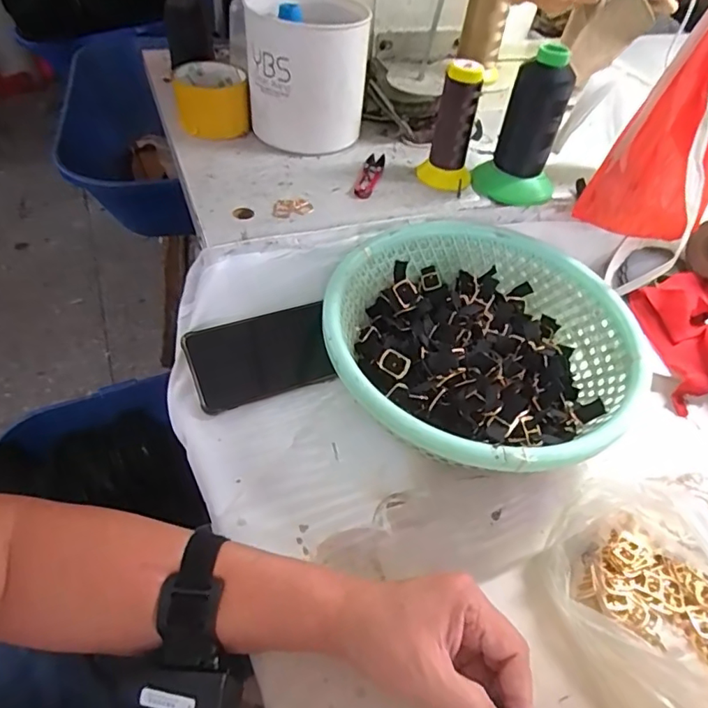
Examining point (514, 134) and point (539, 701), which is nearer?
point (539, 701)

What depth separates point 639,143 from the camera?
0.486m

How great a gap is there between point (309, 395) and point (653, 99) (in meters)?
0.403

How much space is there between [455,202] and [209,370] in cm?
30.2

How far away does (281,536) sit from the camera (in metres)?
0.397

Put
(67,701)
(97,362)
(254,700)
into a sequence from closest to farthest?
(67,701) < (254,700) < (97,362)

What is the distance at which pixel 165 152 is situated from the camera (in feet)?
3.902

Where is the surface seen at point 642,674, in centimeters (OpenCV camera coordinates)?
(18.5, 20.7, 32.6)

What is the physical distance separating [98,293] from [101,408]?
0.703 meters

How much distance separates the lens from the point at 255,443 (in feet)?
1.477

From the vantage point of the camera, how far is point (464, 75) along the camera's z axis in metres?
0.506

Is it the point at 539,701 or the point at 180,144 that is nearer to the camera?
the point at 539,701

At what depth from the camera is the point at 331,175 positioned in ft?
1.904

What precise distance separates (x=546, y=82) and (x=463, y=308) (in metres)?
0.226

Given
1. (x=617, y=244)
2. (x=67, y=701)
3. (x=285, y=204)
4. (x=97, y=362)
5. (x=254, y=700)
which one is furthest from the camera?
(x=97, y=362)

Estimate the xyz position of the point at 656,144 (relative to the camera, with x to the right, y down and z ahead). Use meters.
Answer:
(0.272, -0.186, 0.475)

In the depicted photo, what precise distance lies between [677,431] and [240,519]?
0.407 metres

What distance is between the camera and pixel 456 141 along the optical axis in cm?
54.1

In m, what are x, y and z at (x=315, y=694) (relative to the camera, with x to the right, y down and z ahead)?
(-0.024, 0.217, 0.327)

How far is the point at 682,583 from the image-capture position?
1.247 feet

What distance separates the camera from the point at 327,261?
51.5cm

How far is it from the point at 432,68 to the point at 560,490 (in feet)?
1.725

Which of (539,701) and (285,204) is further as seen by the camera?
(285,204)
